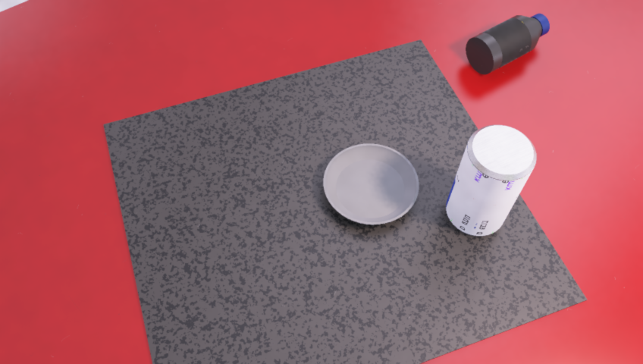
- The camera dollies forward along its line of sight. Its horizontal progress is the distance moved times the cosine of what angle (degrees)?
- 58°
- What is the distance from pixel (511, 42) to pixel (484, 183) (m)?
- 0.274 metres
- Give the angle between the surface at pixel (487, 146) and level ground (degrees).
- 0°
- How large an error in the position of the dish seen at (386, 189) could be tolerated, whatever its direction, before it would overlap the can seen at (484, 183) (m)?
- 0.034 metres
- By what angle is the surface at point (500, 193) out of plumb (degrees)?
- 0°
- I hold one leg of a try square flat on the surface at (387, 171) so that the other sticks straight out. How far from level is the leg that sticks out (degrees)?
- 90°
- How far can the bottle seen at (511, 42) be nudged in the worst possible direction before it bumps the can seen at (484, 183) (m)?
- 0.170 metres
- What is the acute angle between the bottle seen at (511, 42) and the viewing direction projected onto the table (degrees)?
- 57°
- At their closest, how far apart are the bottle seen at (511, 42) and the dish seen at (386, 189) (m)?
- 0.181 metres
